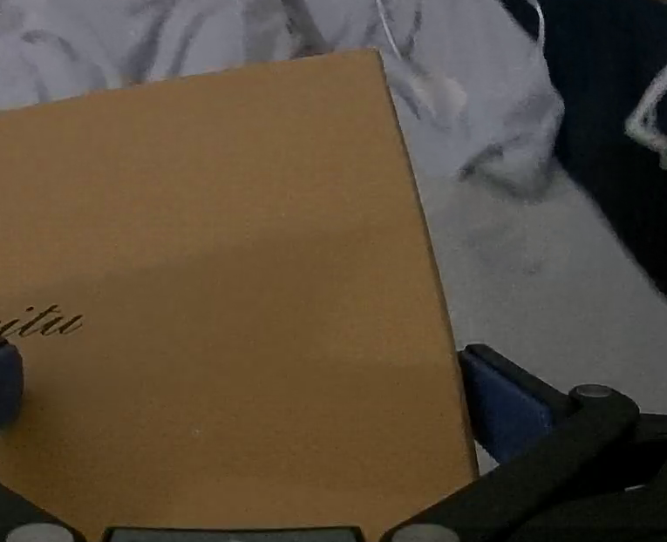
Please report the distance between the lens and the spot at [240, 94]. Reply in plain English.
Roughly 21.2 cm.

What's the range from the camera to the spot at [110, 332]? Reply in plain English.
Estimated at 14.3 cm.

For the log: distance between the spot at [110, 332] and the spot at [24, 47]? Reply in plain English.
My estimate is 85.4 cm.

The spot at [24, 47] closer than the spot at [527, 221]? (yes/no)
No

